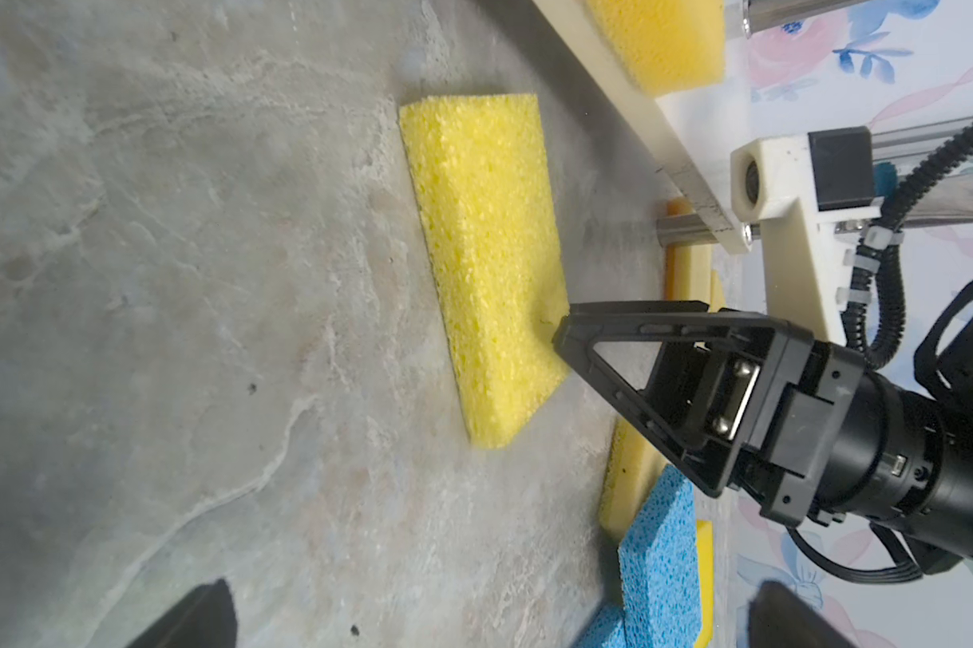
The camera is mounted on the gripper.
Prompt: Scanning the gripper left-to-right across the camera view, does it line up with the blue sponge @ (x=658, y=548) after or before crossing where it is now?
(A) before
(B) after
Response: (B) after

Prompt: Which side of the image, left or right, is farther from the blue sponge @ (x=658, y=548)?
(A) right
(B) left
Response: (B) left

